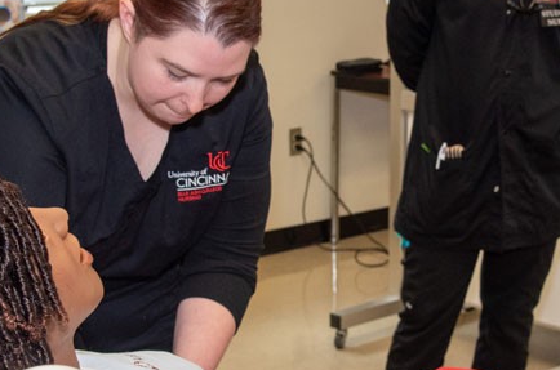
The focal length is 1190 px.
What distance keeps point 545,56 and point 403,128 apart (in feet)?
3.55

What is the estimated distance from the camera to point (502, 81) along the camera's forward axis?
2.61 meters

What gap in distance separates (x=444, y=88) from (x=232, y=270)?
108cm

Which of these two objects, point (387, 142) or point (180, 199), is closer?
point (180, 199)

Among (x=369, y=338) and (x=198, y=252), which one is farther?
(x=369, y=338)

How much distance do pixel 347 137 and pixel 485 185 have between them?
2160 mm

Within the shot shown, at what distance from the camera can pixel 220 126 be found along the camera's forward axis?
1.71 metres

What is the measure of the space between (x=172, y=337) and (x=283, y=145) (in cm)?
288

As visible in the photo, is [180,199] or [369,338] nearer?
[180,199]

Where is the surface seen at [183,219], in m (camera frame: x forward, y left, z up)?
(1.71, 0.14, -0.05)

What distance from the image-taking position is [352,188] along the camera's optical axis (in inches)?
192

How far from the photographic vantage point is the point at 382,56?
4882 millimetres

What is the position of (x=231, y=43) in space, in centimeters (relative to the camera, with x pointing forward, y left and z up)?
(150, 6, 18)

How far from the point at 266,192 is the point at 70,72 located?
1.24ft

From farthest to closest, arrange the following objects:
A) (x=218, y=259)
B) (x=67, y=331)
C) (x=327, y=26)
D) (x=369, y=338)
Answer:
(x=327, y=26)
(x=369, y=338)
(x=218, y=259)
(x=67, y=331)

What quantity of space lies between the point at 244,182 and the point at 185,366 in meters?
0.41

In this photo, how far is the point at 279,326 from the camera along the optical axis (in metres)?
3.94

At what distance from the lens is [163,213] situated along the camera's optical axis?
5.56 feet

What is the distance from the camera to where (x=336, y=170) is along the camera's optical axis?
476 centimetres

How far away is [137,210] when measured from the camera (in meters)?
1.67

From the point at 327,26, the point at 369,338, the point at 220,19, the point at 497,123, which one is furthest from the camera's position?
the point at 327,26

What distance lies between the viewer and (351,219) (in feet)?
16.1

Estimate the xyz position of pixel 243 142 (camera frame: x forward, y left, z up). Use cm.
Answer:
(176, 5, 6)
